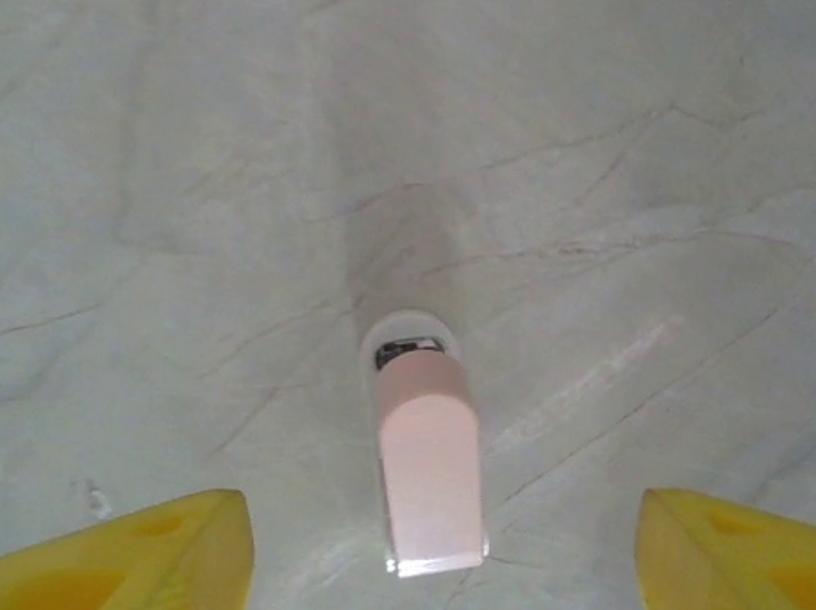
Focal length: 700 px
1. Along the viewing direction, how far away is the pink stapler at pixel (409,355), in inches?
I'd estimate 6.3 in.
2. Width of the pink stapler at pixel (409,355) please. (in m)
Close to 0.022 m.
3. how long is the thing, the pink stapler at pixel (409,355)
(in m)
It's 0.067 m long.
